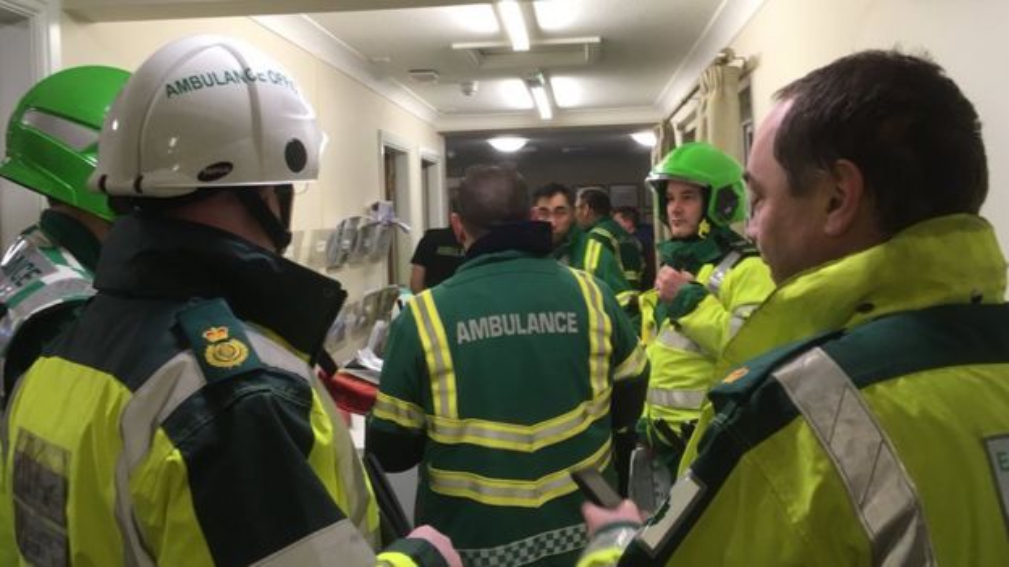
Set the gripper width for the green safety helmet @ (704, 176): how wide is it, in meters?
0.25 m
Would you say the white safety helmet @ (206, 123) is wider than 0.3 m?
No.
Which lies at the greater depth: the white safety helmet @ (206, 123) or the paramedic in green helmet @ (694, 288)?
The paramedic in green helmet is farther.
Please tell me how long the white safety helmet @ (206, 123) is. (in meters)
It measures roughly 0.33 m.
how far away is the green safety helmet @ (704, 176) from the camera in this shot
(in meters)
Approximately 3.09 m.
